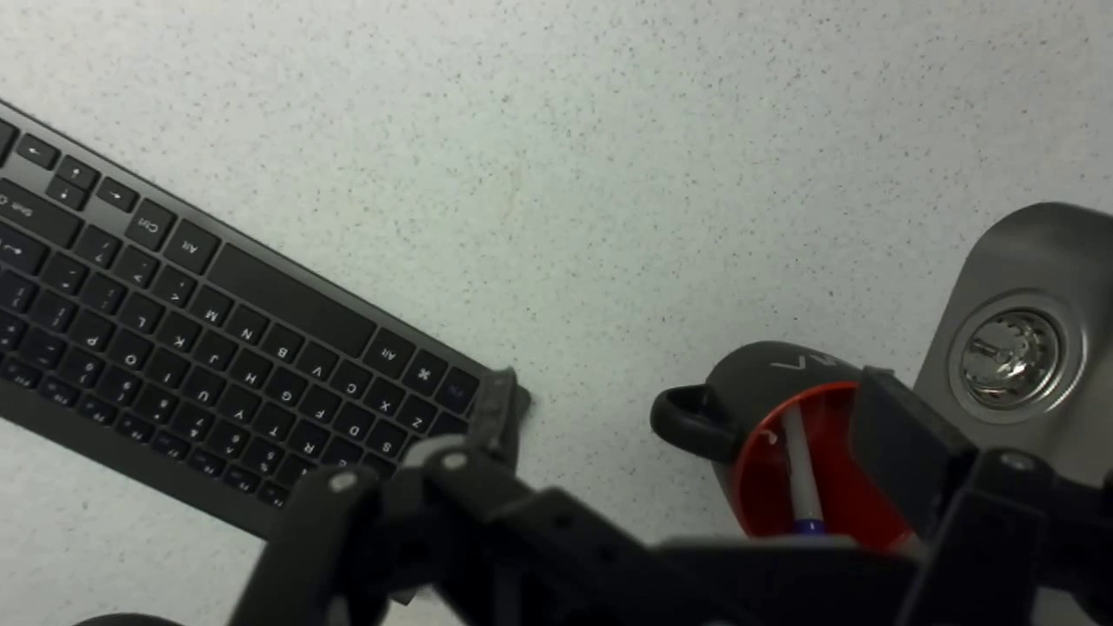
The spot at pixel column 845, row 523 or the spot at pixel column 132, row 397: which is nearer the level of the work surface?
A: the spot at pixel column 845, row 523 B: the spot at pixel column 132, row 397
B: the spot at pixel column 132, row 397
